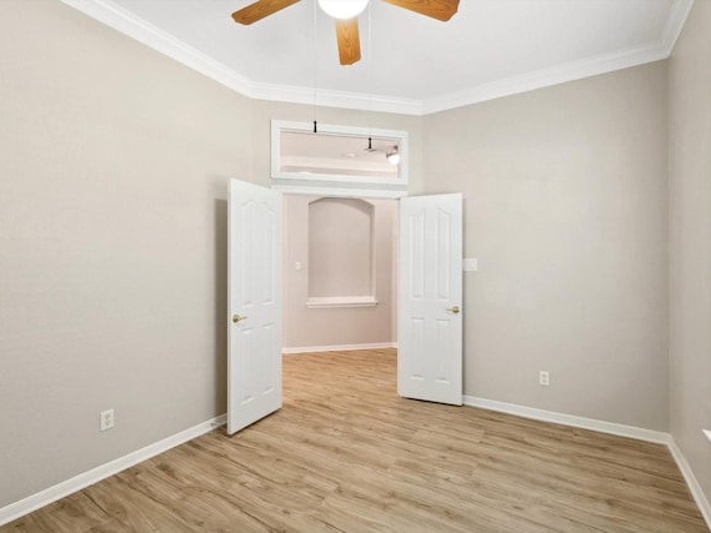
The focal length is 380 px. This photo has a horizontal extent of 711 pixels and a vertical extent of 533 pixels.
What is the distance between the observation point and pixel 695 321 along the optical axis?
83.8 inches

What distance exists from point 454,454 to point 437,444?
0.18 metres

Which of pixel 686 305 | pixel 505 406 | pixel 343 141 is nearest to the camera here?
pixel 686 305

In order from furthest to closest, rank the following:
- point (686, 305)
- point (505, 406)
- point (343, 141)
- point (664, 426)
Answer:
point (343, 141) → point (505, 406) → point (664, 426) → point (686, 305)

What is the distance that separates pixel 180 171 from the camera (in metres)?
2.89

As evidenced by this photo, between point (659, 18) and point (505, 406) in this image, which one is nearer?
point (659, 18)

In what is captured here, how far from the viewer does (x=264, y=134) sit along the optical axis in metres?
3.50

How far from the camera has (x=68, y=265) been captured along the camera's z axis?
2.25 m

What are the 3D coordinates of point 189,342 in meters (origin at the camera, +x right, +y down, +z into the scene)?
(-1.26, 0.58, 2.96)

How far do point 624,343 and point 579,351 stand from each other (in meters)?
0.32

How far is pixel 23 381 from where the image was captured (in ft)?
6.77

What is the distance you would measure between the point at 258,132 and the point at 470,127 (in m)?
1.95

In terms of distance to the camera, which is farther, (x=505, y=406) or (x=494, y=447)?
(x=505, y=406)

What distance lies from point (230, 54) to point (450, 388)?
3362 mm

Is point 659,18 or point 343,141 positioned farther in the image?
point 343,141

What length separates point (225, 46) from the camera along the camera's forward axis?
113 inches

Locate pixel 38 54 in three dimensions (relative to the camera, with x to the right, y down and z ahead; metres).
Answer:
(-1.70, -1.14, 2.11)

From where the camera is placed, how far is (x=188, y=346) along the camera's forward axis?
2.95 m

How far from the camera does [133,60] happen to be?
2.57 meters

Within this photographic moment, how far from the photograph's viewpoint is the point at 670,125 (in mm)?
2630

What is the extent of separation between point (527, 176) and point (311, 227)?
12.0 ft

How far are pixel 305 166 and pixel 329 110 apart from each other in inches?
76.2

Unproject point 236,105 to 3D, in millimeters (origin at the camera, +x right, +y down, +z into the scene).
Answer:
(-1022, -1393, 3351)
